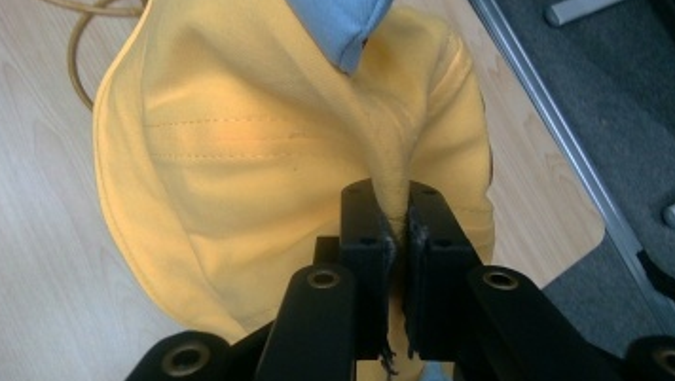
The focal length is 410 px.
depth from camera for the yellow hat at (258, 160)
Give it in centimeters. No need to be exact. Around 13 cm
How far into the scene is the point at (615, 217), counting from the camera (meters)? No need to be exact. Around 1.22 m
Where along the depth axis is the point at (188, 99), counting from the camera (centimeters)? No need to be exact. Around 13 cm
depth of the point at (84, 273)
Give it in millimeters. Around 344 mm
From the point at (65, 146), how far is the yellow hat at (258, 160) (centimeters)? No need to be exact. Around 32 cm
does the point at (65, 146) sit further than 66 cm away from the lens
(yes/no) No
